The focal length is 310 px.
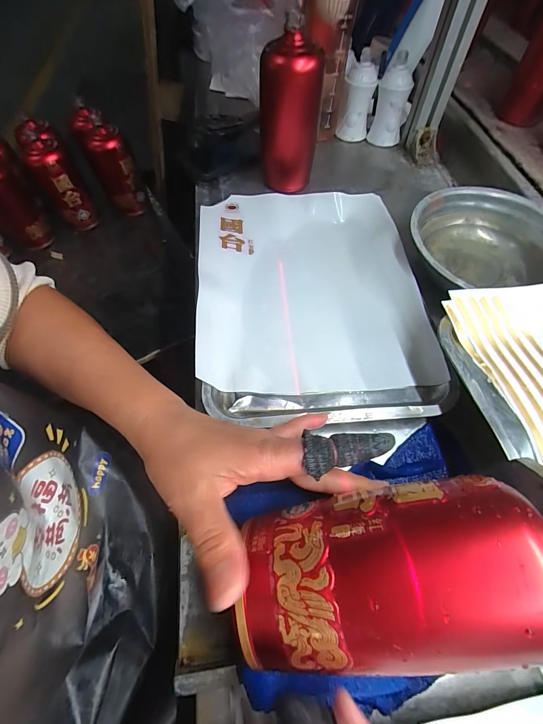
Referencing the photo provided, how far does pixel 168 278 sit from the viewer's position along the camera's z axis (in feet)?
2.11

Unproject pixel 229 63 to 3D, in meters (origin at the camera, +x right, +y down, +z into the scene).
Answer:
(-0.084, -0.598, 0.624)

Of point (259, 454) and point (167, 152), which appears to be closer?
point (259, 454)

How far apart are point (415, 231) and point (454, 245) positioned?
9.9 centimetres

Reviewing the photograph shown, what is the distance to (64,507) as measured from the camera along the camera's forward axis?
22.9cm

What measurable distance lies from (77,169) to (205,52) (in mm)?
411

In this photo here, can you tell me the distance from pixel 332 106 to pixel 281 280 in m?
0.36

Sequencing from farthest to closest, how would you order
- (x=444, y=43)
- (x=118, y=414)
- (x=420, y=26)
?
(x=420, y=26) → (x=444, y=43) → (x=118, y=414)

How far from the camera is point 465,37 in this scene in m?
0.44

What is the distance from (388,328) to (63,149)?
77.9cm

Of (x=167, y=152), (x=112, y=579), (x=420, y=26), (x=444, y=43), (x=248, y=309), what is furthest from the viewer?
(x=167, y=152)

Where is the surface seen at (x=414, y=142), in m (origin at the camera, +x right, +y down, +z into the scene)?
(0.252, -0.387, 0.551)

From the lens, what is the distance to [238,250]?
16.67 inches

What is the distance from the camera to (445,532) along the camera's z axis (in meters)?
0.16

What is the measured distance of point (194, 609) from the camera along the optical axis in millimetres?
223

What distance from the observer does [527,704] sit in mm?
197

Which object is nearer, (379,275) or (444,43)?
(379,275)

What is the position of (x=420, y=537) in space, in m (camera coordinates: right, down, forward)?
(0.076, 0.089, 0.159)

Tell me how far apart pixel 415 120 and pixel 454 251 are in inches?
11.10

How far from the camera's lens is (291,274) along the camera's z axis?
0.41m

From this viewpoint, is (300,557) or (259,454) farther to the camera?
(259,454)

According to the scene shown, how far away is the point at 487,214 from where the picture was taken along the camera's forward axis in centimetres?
43.3

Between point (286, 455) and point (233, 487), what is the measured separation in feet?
0.12
